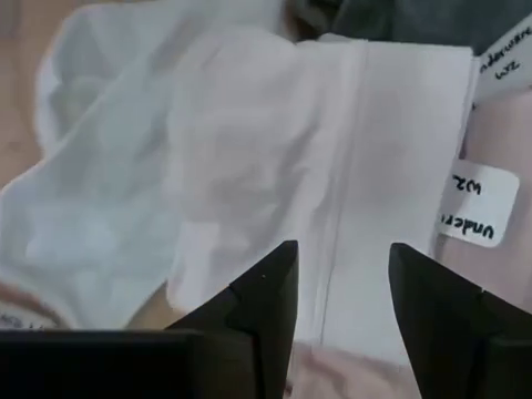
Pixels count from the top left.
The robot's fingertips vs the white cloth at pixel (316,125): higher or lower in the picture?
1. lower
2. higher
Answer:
1. lower
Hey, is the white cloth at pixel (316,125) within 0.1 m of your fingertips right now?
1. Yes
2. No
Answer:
1. Yes
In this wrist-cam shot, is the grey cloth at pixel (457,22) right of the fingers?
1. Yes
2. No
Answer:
1. Yes
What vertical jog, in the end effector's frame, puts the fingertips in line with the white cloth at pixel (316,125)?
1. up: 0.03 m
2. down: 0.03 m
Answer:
1. up: 0.03 m
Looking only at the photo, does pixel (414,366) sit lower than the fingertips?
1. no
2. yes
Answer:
2. yes
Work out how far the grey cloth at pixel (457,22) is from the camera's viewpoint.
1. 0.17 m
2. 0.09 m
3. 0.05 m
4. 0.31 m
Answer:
1. 0.17 m
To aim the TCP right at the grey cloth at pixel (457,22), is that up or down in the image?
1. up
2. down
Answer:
1. up
